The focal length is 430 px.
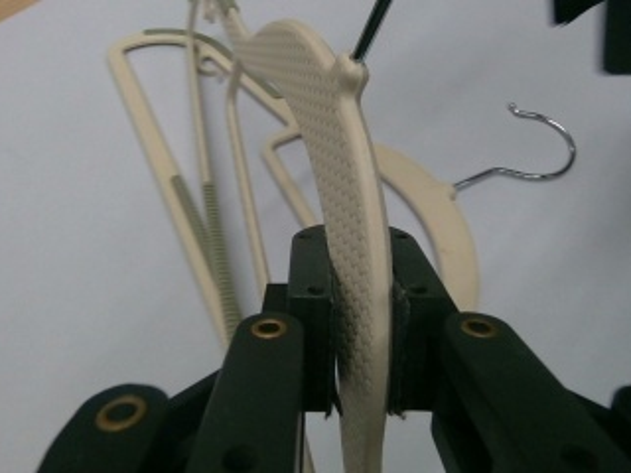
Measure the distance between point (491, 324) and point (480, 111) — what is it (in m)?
0.20

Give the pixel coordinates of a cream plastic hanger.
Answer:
[338,176]

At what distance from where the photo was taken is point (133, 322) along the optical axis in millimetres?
187

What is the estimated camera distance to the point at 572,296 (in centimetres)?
18.8

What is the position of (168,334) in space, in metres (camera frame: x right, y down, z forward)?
(-0.064, 0.043, 0.184)

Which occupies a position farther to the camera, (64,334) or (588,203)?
(588,203)

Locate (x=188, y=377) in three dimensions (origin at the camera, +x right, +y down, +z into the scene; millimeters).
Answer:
(-53, 58, 175)

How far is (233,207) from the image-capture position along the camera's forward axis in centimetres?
21.6

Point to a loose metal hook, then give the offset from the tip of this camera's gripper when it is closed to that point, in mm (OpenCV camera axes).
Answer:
[572,148], offset (128, -53, 115)

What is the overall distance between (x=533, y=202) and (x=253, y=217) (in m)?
0.14

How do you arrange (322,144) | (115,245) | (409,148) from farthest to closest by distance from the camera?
(409,148) → (115,245) → (322,144)

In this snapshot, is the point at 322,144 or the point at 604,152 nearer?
the point at 322,144

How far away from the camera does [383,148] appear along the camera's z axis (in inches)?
9.02

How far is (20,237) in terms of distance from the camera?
0.21m

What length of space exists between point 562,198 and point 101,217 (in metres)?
0.23

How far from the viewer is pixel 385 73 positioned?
0.859 ft

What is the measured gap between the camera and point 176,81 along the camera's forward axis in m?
0.27

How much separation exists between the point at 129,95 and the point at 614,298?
27.8cm

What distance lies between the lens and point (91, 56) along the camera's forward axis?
0.923 ft
